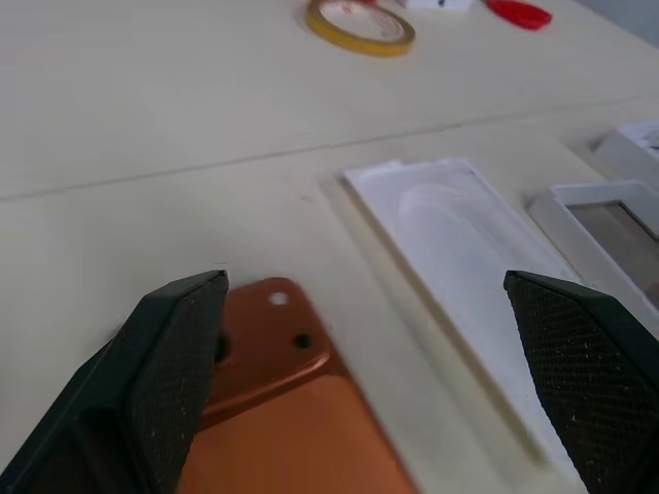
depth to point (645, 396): 5.8 centimetres
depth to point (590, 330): 7.0 centimetres
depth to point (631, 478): 6.1 centimetres
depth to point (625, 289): 22.3 centimetres
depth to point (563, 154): 33.4 centimetres
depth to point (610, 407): 6.5 centimetres
